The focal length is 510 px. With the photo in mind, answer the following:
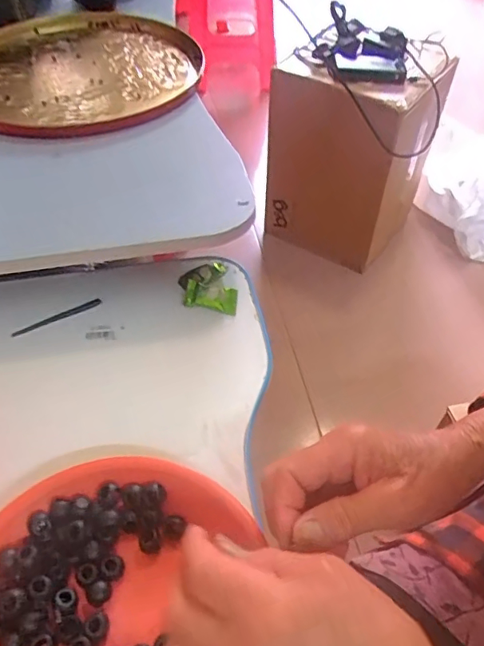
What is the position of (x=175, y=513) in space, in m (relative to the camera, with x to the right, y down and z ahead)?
(-0.045, 0.130, 0.337)

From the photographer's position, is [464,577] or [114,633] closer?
[114,633]

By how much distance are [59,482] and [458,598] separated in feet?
0.97

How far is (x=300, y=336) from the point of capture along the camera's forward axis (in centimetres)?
127.4

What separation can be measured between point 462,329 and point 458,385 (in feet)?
0.55

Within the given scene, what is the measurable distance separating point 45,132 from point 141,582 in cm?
42.6

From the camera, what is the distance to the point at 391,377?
1343mm

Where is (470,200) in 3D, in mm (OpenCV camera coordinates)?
(620, -328, 1420)

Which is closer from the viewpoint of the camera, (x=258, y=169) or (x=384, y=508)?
(x=384, y=508)

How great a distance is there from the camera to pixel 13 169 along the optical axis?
1.748 ft

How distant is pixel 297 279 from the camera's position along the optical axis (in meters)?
1.33

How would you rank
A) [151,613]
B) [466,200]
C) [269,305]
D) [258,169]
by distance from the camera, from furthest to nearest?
1. [258,169]
2. [466,200]
3. [269,305]
4. [151,613]

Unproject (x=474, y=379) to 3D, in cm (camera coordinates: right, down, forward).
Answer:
(67.3, 16.6, 146.6)

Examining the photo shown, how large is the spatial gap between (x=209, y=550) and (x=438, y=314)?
134.6 cm

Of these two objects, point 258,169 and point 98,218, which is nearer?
point 98,218

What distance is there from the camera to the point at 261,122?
8.084 ft

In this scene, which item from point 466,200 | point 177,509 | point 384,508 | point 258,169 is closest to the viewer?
point 384,508

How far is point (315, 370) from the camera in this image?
4.123ft

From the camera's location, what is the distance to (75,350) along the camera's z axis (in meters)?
0.44

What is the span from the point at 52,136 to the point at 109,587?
1.382 ft

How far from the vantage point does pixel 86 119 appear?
58.7 centimetres

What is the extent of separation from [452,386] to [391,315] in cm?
28.5

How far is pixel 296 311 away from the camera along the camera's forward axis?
1285 millimetres
